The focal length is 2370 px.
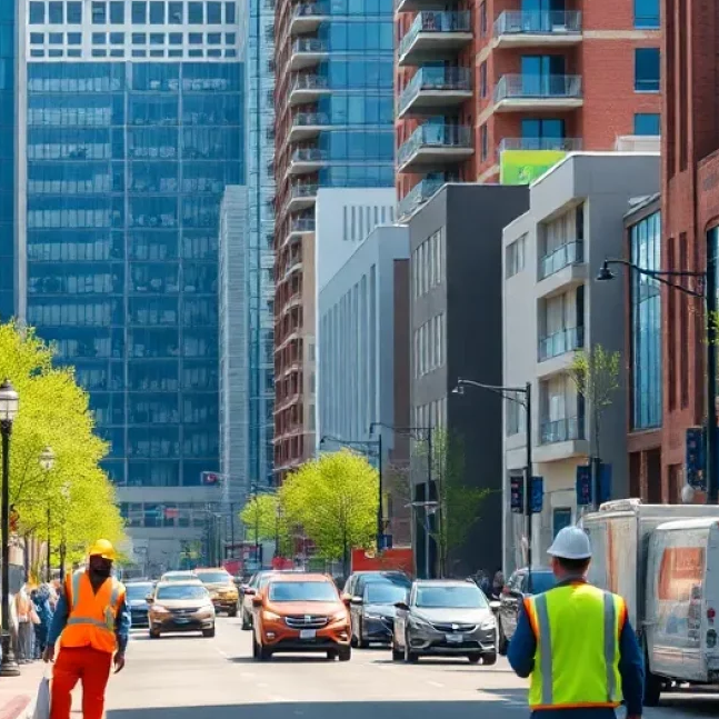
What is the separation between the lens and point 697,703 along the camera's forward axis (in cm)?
3108

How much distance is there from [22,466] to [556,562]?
61.8 meters

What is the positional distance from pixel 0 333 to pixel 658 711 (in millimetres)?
49755

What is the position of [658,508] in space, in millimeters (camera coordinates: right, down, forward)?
(4006, 1995, 31802)

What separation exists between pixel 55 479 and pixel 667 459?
18.1 meters

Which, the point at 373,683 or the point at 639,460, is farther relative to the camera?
the point at 639,460

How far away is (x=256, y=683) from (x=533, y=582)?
11251 millimetres

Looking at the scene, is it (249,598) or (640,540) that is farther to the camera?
(249,598)

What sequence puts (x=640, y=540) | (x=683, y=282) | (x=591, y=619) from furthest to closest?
(x=683, y=282)
(x=640, y=540)
(x=591, y=619)

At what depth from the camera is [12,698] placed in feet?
108

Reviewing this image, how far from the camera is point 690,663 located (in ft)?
91.0

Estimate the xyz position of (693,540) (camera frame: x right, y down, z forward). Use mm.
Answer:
(3995, 2163, 28351)

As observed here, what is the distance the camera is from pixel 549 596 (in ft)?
38.4

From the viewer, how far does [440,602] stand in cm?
4536

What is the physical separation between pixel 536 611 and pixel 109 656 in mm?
9702

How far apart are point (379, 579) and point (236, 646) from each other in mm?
3720

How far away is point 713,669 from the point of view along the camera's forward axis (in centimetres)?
2734

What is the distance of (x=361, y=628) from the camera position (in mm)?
53731

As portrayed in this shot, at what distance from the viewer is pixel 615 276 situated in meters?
79.0

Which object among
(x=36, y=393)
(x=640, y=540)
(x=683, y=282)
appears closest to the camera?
(x=640, y=540)

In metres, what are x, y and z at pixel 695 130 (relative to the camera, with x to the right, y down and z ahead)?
(9.09, -6.20, 64.12)

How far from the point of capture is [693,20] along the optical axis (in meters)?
64.5
